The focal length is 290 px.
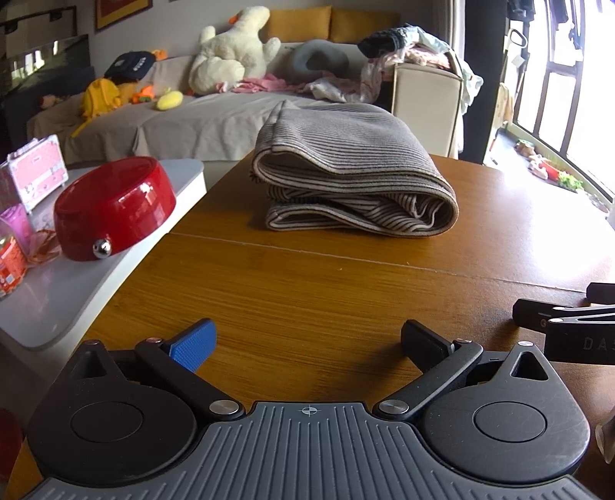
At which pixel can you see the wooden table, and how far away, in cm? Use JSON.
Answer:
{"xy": [308, 292], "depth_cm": 18.1}

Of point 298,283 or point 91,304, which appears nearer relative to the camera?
point 298,283

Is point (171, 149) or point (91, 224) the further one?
point (171, 149)

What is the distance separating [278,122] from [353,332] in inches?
6.95

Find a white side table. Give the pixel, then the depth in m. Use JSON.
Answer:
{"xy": [77, 277], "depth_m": 0.339}

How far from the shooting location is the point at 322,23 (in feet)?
4.100

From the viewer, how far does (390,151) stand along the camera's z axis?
0.703 ft

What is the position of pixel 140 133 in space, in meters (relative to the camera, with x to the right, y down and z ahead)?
(-0.771, -0.559, 1.081)

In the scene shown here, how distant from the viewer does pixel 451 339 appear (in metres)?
0.151

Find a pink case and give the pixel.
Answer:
[35,173]

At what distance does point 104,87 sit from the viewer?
121.5 cm

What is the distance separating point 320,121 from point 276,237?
0.380ft

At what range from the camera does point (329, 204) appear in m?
0.222

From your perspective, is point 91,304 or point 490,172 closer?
point 91,304

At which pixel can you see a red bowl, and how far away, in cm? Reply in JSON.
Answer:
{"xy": [112, 208], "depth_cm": 36.2}

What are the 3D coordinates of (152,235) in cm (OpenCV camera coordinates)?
(-26.4, -3.3, 43.9)

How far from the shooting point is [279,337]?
0.155 meters

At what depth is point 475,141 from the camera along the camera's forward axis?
1.290m

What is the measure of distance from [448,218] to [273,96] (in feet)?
3.681

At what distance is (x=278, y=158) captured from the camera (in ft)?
0.663

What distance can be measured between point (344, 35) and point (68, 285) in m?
1.695

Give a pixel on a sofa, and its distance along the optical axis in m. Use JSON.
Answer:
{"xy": [200, 119], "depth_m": 1.028}
